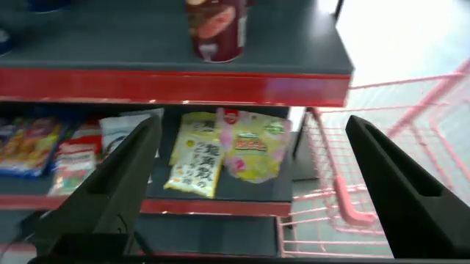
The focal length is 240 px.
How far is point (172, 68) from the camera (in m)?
0.286
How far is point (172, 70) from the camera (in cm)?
28.7
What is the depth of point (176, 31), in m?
0.339
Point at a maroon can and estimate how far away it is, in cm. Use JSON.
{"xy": [216, 15], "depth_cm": 24.1}
